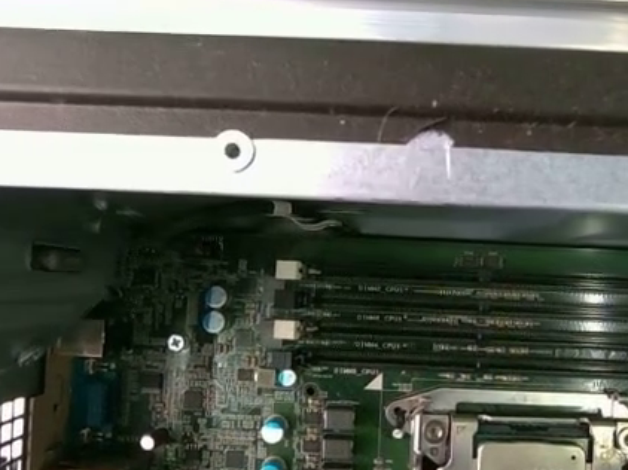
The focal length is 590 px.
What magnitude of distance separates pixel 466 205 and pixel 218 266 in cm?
16.1

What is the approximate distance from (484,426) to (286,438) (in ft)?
0.23

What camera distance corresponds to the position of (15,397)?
0.579 ft

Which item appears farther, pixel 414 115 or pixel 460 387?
pixel 460 387

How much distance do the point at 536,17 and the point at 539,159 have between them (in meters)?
0.20

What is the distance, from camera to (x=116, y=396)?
216mm

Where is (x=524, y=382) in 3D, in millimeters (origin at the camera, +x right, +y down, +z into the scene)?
(76, 54, 207)

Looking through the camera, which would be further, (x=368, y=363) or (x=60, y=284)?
(x=368, y=363)

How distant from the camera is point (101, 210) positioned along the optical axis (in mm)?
157

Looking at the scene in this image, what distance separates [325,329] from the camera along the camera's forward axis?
21.2cm

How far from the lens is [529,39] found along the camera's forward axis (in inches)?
9.56

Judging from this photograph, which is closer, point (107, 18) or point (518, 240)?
point (518, 240)

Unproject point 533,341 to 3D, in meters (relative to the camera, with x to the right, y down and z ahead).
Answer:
(0.080, 0.039, 0.207)

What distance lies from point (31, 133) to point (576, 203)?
0.06m

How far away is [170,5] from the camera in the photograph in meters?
0.26

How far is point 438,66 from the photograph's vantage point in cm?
6.7

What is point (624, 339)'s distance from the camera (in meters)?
0.20

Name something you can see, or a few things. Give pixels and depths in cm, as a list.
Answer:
- case wall (354, 161): 6.9 cm
